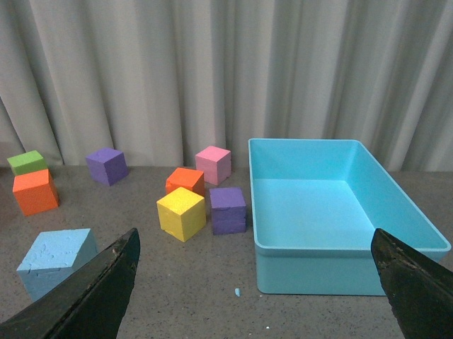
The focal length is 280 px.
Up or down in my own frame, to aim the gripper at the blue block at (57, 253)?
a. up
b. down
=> b.
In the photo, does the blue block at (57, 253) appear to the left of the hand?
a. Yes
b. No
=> a.
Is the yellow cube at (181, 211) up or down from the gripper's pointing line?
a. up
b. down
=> b.
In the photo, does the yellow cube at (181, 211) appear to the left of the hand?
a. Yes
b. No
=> a.
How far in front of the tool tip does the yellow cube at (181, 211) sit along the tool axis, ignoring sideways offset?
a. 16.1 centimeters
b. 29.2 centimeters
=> b.
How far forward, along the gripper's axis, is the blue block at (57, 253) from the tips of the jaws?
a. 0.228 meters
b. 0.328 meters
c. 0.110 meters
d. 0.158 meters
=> d.
